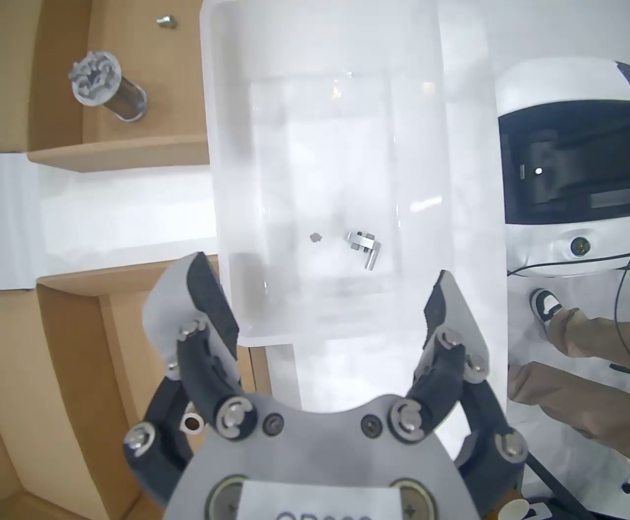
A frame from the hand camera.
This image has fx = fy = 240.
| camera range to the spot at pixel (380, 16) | 26.4 cm. |
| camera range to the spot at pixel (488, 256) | 28.4 cm. |
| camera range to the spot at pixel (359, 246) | 28.5 cm. |
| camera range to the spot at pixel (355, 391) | 29.5 cm. |
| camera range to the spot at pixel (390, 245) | 28.5 cm. |
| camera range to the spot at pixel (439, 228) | 28.3 cm. |
